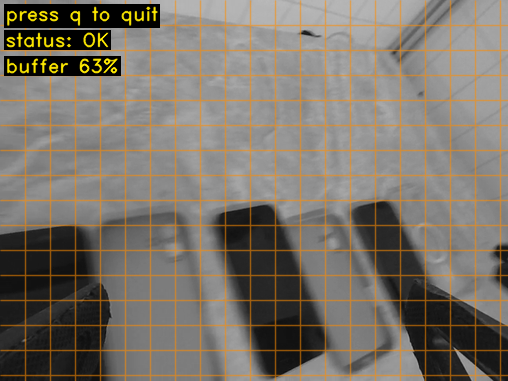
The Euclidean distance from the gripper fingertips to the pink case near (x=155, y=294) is 17.2cm.
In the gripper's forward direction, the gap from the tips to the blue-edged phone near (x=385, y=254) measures 21.3cm.
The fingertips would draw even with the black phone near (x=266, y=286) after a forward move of 13.8cm.
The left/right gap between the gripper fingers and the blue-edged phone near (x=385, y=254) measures 14.9cm to the right.
